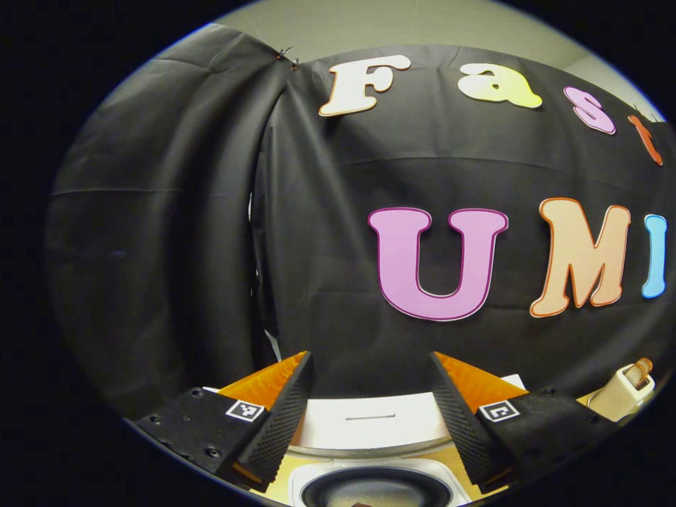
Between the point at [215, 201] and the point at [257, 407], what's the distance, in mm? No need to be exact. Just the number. 487
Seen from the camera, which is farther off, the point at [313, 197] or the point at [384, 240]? point at [313, 197]
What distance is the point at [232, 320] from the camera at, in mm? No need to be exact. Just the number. 466
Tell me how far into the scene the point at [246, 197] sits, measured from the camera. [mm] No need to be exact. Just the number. 504
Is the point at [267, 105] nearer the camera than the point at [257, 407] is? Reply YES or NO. NO
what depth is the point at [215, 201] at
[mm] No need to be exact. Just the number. 441
